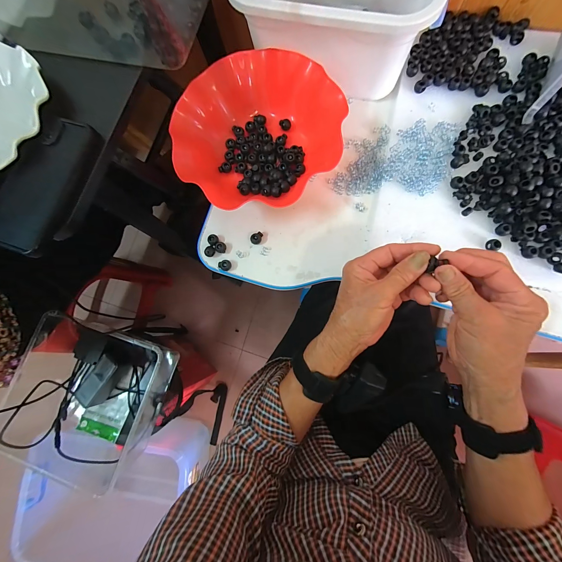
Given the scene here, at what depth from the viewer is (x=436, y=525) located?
0.314 m

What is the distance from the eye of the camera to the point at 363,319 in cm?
25.8

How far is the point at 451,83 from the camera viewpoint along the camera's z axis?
366 millimetres

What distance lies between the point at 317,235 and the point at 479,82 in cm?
31.0

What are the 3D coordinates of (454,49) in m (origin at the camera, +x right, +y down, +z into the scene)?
(0.250, -0.334, 0.373)

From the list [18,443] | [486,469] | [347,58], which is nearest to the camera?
[486,469]

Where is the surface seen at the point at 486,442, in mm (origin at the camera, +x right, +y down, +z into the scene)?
(203, 160, 255)

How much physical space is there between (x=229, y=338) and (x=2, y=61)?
847 mm

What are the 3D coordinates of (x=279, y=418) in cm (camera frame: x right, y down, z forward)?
(-0.2, 15.9, 29.9)

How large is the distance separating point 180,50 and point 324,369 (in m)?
0.412

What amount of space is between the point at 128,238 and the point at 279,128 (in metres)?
0.984

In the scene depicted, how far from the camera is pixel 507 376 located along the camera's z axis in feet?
0.737

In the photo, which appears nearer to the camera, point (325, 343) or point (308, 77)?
point (325, 343)

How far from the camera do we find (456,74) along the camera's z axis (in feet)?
1.187

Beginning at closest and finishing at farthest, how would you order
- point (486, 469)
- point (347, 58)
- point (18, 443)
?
point (486, 469)
point (347, 58)
point (18, 443)

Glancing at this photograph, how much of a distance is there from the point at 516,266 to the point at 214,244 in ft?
1.319

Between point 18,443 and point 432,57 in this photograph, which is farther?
point 18,443

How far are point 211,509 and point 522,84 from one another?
2.073 ft

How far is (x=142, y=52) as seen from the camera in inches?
12.89

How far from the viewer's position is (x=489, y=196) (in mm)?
333

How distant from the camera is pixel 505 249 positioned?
13.01 inches

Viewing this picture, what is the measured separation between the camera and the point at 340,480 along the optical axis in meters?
0.319

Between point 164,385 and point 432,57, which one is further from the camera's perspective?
point 164,385
